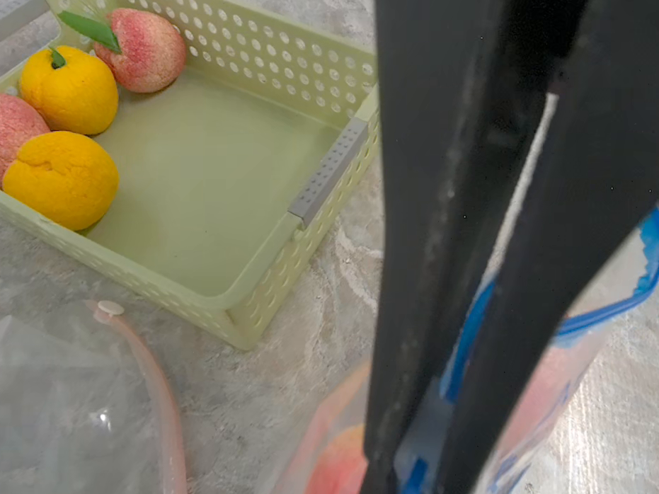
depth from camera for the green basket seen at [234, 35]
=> 40.1 centimeters.
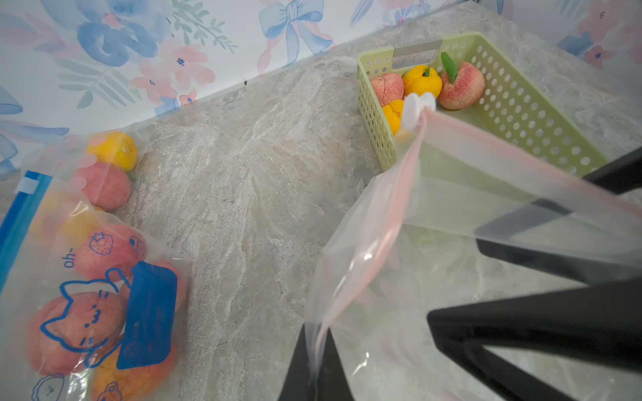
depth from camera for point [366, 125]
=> 38.7 centimeters.
